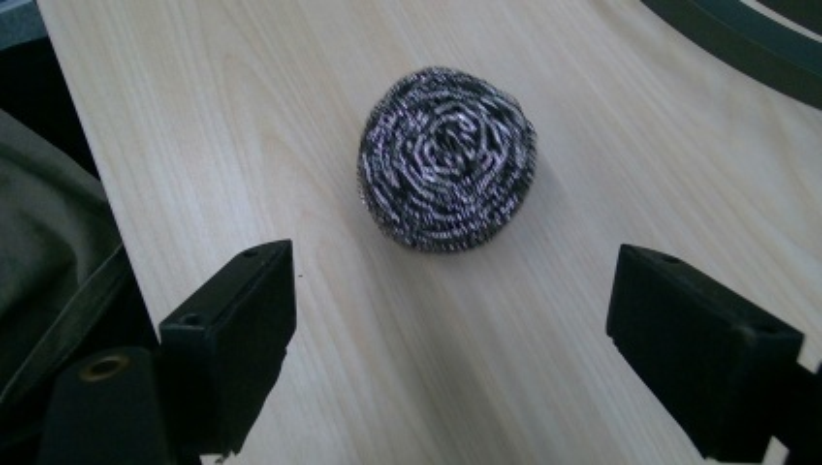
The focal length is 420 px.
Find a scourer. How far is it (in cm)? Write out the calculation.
Pixel: (446, 157)
Endpoints: (400, 241), (487, 83)
Apparent span = √((487 - 400)² + (241 - 83)²) = 180 px
Actual span ≈ 5.8 cm
Depth = focal length · actual span / apparent span = 420 · 5.8 / 180 = 13.5 cm
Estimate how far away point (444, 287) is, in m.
0.160
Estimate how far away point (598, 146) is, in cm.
16.9
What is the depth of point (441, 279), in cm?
16.1
